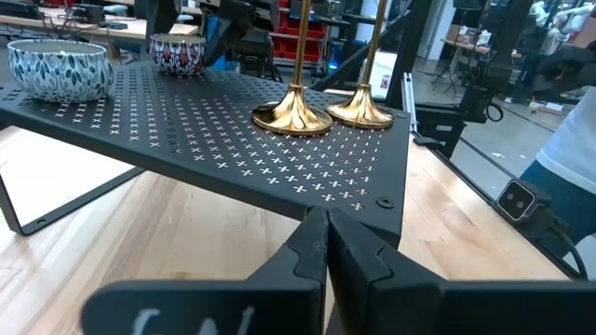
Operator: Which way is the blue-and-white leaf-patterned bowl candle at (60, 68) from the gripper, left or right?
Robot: left
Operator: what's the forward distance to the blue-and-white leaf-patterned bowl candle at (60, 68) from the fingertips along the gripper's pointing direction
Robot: 123 mm
